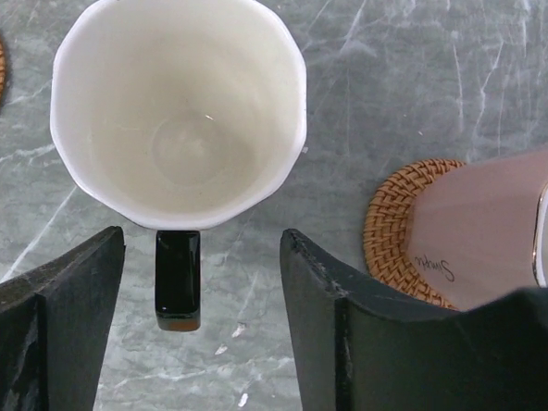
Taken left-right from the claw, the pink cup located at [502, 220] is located 108 mm right.
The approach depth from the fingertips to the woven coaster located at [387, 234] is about 51 mm.
